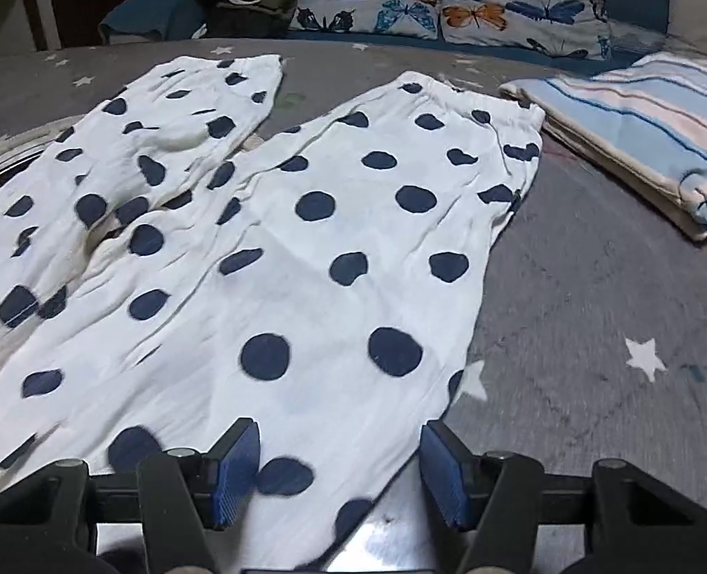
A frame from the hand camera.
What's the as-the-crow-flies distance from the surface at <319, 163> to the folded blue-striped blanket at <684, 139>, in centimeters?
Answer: 22.5 centimeters
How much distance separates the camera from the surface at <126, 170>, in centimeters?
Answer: 27.3 centimeters
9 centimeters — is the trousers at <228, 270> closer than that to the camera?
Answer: No
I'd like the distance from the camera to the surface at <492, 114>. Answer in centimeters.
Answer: 33.3 centimeters
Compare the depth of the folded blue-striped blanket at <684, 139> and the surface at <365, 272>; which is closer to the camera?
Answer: The surface at <365, 272>
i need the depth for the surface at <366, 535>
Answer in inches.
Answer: 5.7 inches
